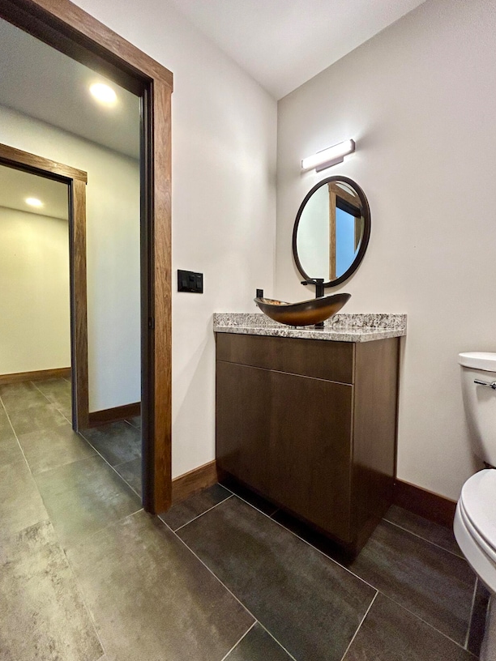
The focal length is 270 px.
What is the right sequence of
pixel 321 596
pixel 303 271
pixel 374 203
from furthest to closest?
pixel 303 271
pixel 374 203
pixel 321 596

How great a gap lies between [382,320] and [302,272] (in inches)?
23.9

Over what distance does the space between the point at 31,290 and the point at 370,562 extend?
4.90 metres

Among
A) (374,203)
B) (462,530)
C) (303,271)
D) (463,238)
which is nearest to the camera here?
(462,530)

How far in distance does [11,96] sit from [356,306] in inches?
101

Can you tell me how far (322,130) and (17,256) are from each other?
14.1 feet

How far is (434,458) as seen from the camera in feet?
4.31

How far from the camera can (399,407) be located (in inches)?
55.5

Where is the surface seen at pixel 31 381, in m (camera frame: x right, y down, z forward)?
(-3.16, 0.73, 3.91)

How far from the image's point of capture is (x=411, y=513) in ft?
4.48

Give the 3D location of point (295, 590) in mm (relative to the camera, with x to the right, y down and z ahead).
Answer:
(163, 895, 948)

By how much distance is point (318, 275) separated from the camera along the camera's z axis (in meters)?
1.73

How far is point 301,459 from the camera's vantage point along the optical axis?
3.76 ft

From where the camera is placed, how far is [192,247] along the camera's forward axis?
141 cm

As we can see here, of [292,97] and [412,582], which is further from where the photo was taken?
[292,97]

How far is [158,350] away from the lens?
1275 millimetres

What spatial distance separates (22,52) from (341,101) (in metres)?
1.78

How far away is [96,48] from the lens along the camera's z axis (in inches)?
41.7

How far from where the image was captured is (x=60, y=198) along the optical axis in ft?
10.9

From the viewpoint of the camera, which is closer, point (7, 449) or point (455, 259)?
point (455, 259)

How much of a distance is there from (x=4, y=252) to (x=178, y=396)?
403cm

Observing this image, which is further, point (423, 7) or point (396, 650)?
point (423, 7)

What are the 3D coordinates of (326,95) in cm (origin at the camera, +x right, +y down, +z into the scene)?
(48, -145, 164)
